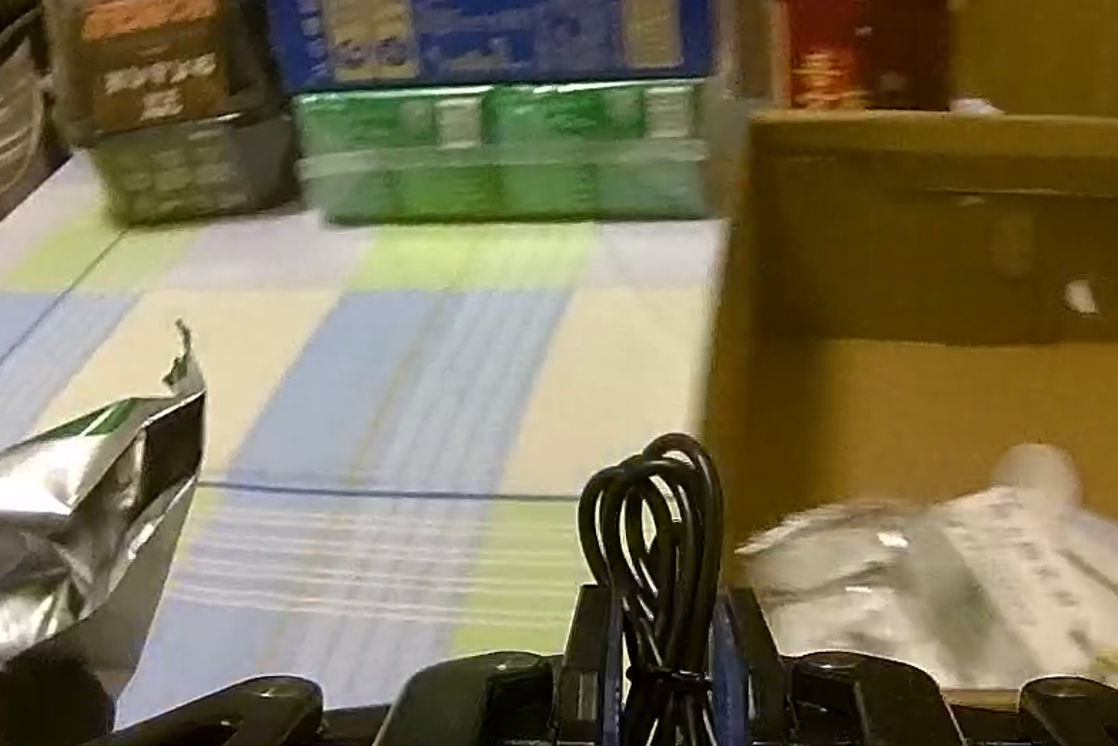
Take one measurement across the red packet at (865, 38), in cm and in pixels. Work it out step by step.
True size ≈ 9.2 cm
Opposite edges: (786, 38), (949, 38)
Apparent size = 949 - 786 = 163 px
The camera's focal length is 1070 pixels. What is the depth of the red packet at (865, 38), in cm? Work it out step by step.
Depth = focal length × true size / apparent size = 1070 × 9.2 / 163 = 60.4 cm
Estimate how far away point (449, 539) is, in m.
0.459
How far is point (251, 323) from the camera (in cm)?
61.2
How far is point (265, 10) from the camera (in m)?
0.663
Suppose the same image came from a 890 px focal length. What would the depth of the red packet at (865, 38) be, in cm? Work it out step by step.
Depth = focal length × true size / apparent size = 890 × 9.2 / 163 = 50.2 cm
